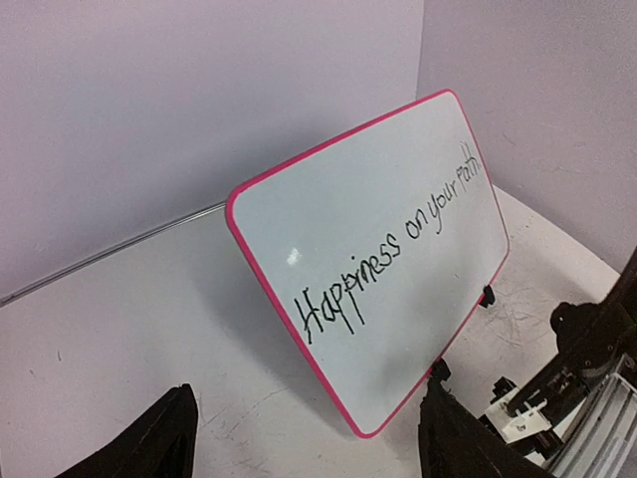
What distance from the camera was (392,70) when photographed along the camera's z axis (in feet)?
2.54

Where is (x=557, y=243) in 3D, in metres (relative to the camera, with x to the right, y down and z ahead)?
(0.511, 0.022, 0.570)

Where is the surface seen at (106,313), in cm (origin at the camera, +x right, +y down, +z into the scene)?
(-34.1, 13.5, 48.9)

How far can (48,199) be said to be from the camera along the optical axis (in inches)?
19.03

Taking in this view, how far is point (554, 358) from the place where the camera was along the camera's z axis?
21.6cm

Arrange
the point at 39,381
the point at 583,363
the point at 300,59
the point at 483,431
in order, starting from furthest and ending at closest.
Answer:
1. the point at 300,59
2. the point at 39,381
3. the point at 583,363
4. the point at 483,431

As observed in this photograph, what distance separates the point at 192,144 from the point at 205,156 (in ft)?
0.13

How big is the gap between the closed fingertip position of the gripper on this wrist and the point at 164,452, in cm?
4.5

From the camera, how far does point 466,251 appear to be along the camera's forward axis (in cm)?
43.6

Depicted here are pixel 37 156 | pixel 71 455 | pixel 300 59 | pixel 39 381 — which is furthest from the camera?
pixel 300 59

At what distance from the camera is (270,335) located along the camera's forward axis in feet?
1.51

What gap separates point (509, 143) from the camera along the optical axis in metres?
0.68

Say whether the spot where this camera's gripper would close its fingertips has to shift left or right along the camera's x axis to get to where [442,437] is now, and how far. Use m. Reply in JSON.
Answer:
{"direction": "right", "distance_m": 0.036}

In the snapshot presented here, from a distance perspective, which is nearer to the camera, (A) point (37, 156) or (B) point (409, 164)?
(B) point (409, 164)

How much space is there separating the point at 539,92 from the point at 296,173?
2.012 feet

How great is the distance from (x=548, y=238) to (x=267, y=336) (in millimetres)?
582

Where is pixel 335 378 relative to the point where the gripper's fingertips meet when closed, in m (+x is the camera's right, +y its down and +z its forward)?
(0.024, 0.087, 0.209)

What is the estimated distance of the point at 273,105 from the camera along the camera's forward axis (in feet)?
2.15

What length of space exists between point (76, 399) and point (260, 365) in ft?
0.94

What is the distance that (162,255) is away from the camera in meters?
0.59

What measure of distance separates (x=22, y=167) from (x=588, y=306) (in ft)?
2.53

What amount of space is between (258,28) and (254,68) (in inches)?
3.08

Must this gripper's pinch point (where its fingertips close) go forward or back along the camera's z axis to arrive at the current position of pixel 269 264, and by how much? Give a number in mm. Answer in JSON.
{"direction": "forward", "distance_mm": 182}

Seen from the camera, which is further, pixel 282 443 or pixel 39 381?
pixel 39 381

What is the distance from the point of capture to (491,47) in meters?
0.61

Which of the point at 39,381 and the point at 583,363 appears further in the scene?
the point at 39,381

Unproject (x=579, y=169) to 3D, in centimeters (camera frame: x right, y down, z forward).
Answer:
(56.5, -13.2, 54.5)
